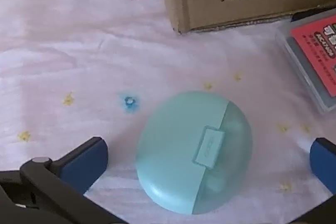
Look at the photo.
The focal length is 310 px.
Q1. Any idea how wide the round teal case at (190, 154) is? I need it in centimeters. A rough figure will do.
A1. 5 cm

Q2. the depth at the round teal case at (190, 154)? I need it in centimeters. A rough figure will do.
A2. 13 cm

